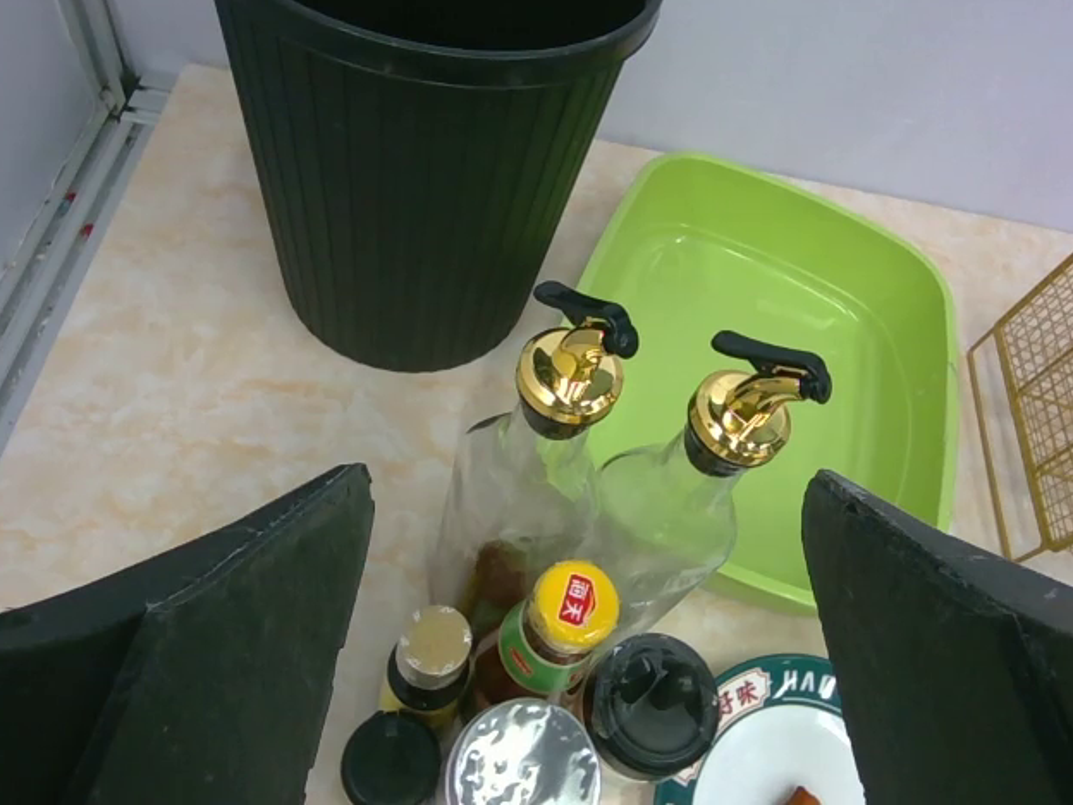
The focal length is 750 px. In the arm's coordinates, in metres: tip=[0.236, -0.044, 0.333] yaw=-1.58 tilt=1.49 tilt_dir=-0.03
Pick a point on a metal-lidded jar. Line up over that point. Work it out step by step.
Metal-lidded jar: at (523, 761)
Where the gripper would land: (457, 732)
Error right in the image ≈ 0.019 m
Error up in the image ≈ -0.023 m
Image right, in the arm's axes = (cos(yaw), sin(yaw)) = (cos(-1.58), sin(-1.58)) = (-0.009, -1.000)
Image up, in the arm's axes = (-sin(yaw), cos(yaw)) = (1.000, -0.009)
Move = error right × image right + error up × image up = 0.019 × (-0.009, -1.000) + (-0.023) × (1.000, -0.009) = (-0.023, -0.019) m
New position = tip + move = (0.236, -0.044) + (-0.023, -0.019) = (0.213, -0.063) m
Length of the move = √((-0.023)² + (-0.019)²) = 0.030 m
Lined up to begin with (within 0.02 m)? 0.030 ≥ 0.02, so no
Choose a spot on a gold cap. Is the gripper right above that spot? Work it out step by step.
Gold cap: at (736, 405)
Where the gripper would land: (457, 732)
Error right in the image ≈ 0.067 m
Error up in the image ≈ 0.070 m
Image right, in the arm's axes = (cos(yaw), sin(yaw)) = (cos(-1.58), sin(-1.58)) = (-0.009, -1.000)
Image up, in the arm's axes = (-sin(yaw), cos(yaw)) = (1.000, -0.009)
Move = error right × image right + error up × image up = 0.067 × (-0.009, -1.000) + 0.070 × (1.000, -0.009) = (0.069, -0.068) m
New position = tip + move = (0.236, -0.044) + (0.069, -0.068) = (0.305, -0.112) m
Length of the move = √(0.069² + (-0.068)²) = 0.097 m
Lined up (within 0.02 m)? 0.097 ≥ 0.02, so no
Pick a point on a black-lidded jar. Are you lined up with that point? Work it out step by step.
Black-lidded jar: at (645, 706)
Where the gripper would land: (457, 732)
Error right in the image ≈ 0.080 m
Error up in the image ≈ 0.008 m
Image right, in the arm's axes = (cos(yaw), sin(yaw)) = (cos(-1.58), sin(-1.58)) = (-0.009, -1.000)
Image up, in the arm's axes = (-sin(yaw), cos(yaw)) = (1.000, -0.009)
Move = error right × image right + error up × image up = 0.080 × (-0.009, -1.000) + 0.008 × (1.000, -0.009) = (0.007, -0.080) m
New position = tip + move = (0.236, -0.044) + (0.007, -0.080) = (0.243, -0.124) m
Length of the move = √(0.007² + (-0.080)²) = 0.080 m
Lined up (within 0.02 m)? 0.080 ≥ 0.02, so no
